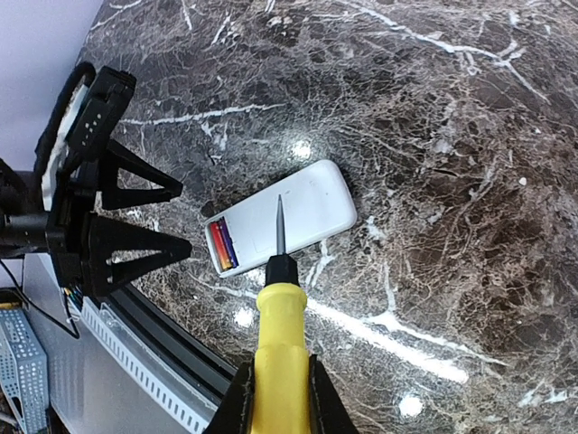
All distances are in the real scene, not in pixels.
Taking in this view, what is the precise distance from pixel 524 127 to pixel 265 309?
21.5 centimetres

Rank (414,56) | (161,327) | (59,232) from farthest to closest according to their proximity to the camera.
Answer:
(161,327)
(414,56)
(59,232)

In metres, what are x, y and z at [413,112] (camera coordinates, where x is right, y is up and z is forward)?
(0.099, 0.078, 0.208)

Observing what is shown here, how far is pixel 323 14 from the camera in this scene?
0.24 m

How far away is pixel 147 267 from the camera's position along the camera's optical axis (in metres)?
0.21

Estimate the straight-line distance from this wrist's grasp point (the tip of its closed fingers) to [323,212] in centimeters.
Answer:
14.0

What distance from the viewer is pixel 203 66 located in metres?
0.31

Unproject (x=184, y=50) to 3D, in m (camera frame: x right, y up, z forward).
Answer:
(-0.116, 0.202, 0.324)

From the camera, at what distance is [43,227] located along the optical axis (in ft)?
0.55

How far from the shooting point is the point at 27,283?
55.1 cm

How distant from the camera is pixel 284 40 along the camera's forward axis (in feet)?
0.86

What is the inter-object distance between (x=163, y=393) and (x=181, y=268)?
0.542ft

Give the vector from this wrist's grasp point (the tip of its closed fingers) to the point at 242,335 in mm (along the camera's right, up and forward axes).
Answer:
(-35, -56, 174)

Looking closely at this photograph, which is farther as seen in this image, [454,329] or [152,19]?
[152,19]

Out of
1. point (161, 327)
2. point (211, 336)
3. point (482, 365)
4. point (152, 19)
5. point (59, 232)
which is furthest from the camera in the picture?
point (152, 19)

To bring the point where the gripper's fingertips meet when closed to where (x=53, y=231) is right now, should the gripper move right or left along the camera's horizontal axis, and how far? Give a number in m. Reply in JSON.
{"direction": "left", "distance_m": 0.136}

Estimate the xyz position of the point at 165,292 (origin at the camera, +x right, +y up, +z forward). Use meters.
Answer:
(-0.125, -0.082, 0.316)

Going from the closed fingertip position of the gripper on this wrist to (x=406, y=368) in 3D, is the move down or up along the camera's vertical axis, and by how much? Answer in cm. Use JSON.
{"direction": "down", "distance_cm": 6.1}

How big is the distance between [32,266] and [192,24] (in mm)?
604

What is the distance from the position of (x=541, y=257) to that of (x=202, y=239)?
28.8 centimetres

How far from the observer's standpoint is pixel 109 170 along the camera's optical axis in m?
0.22

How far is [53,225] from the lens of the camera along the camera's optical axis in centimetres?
15.2

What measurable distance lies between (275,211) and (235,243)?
4.6cm

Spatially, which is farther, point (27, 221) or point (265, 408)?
point (27, 221)

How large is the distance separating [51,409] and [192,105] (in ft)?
2.52

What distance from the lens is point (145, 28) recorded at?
1.220ft
